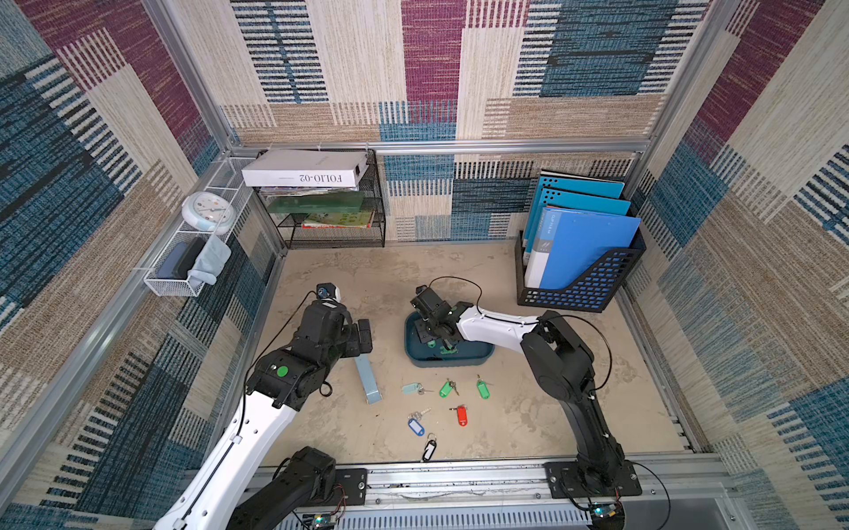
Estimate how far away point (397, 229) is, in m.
1.22
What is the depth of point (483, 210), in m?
1.17
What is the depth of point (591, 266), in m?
0.90
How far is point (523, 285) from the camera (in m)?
1.01
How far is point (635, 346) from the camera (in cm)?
97.9
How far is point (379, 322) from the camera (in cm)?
103.4
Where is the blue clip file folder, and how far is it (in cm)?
(570, 242), 89.1 cm
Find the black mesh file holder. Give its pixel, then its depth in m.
(591, 292), 0.974 m
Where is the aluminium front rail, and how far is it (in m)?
(680, 493), 0.735 m
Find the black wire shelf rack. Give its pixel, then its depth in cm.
(305, 217), 103.3 cm
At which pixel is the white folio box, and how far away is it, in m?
(317, 167), 0.832 m
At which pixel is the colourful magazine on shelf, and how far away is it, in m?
(342, 219), 1.022 m
